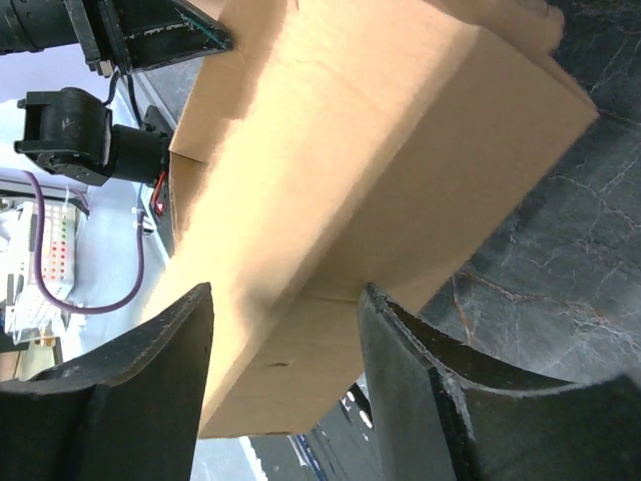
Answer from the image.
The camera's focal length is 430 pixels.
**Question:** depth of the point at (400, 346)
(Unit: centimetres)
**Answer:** About 9.4 cm.

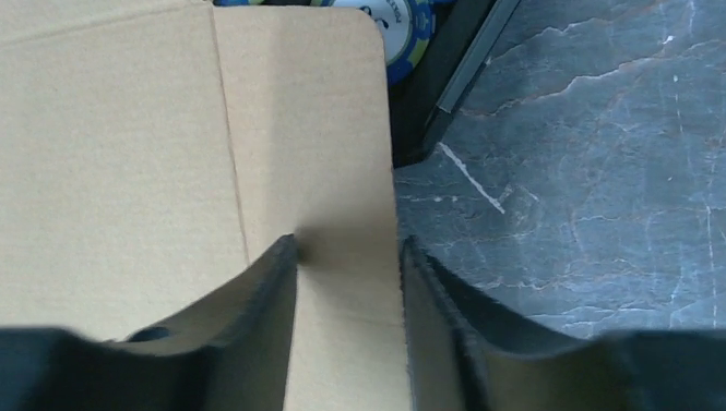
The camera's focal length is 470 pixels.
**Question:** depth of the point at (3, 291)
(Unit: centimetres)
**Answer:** About 19.7 cm.

